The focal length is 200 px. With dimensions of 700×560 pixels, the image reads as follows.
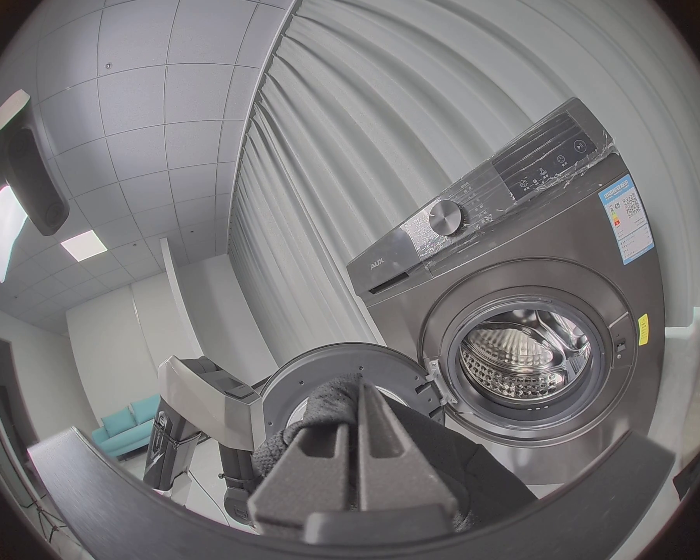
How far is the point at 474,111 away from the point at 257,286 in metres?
3.12

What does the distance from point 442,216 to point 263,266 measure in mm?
2545

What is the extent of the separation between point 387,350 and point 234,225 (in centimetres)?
357.7

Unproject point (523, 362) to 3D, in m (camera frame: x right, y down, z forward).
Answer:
(0.553, 0.269, 0.494)

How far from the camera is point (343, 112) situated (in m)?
0.94

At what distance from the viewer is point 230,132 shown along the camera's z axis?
1717mm

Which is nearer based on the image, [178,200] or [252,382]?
[178,200]

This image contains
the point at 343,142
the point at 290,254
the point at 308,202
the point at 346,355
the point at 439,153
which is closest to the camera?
the point at 346,355

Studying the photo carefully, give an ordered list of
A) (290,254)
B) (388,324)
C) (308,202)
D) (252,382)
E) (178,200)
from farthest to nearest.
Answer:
(252,382)
(178,200)
(290,254)
(308,202)
(388,324)

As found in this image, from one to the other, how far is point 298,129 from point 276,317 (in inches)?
89.52

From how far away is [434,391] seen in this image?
404 millimetres

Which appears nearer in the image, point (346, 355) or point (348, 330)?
point (346, 355)

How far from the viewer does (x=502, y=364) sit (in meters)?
0.55

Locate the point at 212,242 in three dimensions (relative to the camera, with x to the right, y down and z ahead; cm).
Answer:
(-265.2, -72.0, 338.9)

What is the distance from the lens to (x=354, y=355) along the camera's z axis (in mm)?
406

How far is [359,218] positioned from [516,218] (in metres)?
0.92

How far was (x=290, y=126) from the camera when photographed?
127.6 cm

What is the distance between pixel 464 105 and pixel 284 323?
2651mm

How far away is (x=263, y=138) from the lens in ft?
5.31

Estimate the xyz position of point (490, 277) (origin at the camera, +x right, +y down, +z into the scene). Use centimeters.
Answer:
(23.8, -0.3, 30.0)

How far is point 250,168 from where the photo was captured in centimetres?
201.9

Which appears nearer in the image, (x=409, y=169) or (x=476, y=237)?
(x=476, y=237)

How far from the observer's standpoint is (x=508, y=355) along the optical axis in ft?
1.76
